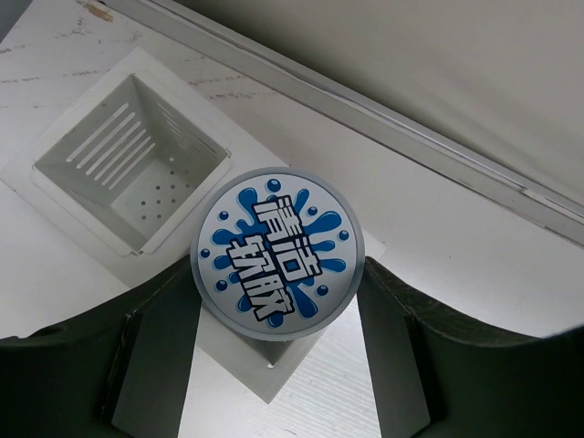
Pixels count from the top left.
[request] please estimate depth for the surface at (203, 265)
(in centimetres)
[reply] Roughly 12.8 centimetres
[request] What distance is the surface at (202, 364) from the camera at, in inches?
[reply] Roughly 12.0 inches
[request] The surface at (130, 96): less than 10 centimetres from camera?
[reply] No
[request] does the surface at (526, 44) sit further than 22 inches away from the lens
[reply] No
